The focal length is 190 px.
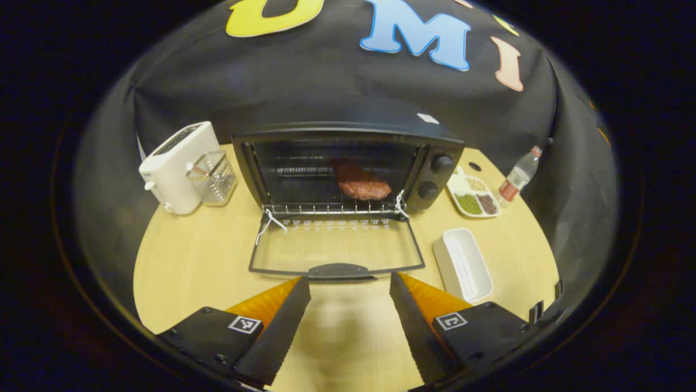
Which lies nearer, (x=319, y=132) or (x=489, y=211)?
(x=319, y=132)

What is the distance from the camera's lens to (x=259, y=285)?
229mm

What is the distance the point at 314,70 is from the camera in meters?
0.371

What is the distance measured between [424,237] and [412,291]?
0.229 m

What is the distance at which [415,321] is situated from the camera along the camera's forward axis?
72mm

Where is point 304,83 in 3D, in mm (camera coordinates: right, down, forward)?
(-120, -354, 401)

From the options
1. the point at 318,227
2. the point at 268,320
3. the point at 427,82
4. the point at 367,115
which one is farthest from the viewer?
the point at 427,82

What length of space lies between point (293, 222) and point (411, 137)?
259 millimetres

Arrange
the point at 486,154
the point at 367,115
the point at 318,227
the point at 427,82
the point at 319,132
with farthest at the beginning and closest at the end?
the point at 486,154, the point at 427,82, the point at 318,227, the point at 367,115, the point at 319,132

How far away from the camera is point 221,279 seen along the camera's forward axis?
8.77 inches

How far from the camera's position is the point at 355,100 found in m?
0.339

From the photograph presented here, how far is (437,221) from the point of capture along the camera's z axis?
34.0 centimetres

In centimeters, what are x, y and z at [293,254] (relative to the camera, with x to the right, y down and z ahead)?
(-9.0, 11.0, 27.7)

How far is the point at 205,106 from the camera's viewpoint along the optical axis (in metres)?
0.390

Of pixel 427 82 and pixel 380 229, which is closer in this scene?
pixel 380 229

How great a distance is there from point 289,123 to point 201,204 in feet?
1.095

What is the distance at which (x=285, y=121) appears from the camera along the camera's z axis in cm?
23.1

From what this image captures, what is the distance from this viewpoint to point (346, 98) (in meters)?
0.347

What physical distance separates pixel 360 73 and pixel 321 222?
44.7 cm

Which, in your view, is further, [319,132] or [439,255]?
[439,255]

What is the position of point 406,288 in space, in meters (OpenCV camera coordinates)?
(0.043, 0.077, 0.112)

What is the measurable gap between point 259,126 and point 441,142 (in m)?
0.254

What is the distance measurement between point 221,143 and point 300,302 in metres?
0.666
